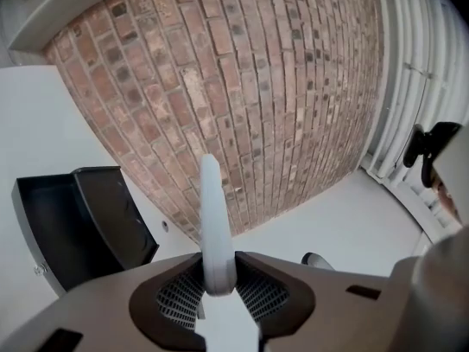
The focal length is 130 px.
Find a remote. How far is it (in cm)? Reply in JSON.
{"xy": [213, 223], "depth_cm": 10.0}
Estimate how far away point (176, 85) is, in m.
0.302
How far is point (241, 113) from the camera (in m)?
0.414
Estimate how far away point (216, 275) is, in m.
0.082
